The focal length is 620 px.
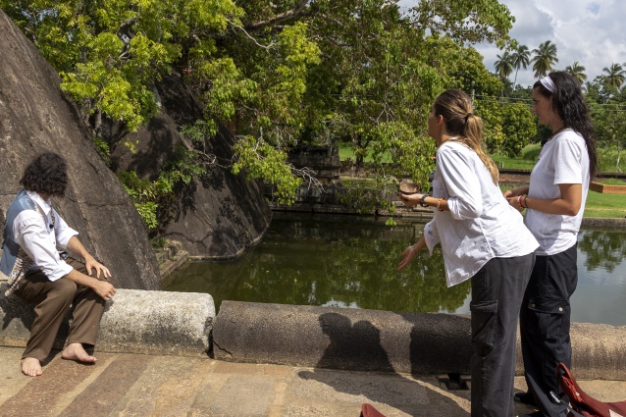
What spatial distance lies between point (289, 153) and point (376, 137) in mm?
10474

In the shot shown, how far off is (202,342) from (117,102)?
5.66 meters

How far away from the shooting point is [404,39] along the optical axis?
12.5 m

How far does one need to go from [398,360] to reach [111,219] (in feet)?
15.9

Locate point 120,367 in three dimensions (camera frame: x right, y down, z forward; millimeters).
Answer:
(-1161, 960, 3754)

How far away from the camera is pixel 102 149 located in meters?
10.6

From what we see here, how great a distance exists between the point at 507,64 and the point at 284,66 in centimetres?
5853

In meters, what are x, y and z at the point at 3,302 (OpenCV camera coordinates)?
(-1.99, 0.61, 4.05)

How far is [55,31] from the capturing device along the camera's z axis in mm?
9441

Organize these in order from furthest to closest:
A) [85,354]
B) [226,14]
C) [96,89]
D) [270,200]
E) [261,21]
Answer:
1. [270,200]
2. [261,21]
3. [226,14]
4. [96,89]
5. [85,354]

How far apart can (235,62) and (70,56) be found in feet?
15.1

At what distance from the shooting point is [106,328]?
157 inches

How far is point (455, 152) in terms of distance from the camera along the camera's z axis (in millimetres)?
2792

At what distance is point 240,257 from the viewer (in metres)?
13.2

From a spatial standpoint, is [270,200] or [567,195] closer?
[567,195]

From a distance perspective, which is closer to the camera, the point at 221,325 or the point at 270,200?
the point at 221,325

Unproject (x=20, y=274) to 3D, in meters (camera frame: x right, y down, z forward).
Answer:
(-1.77, 0.40, 3.81)

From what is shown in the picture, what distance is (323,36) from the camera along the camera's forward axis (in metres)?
13.2

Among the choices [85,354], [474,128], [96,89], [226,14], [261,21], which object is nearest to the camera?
[474,128]

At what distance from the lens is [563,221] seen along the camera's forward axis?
3093mm

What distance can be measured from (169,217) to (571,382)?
11.0 metres

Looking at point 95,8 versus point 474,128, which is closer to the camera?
point 474,128

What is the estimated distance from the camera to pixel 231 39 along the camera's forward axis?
44.2ft
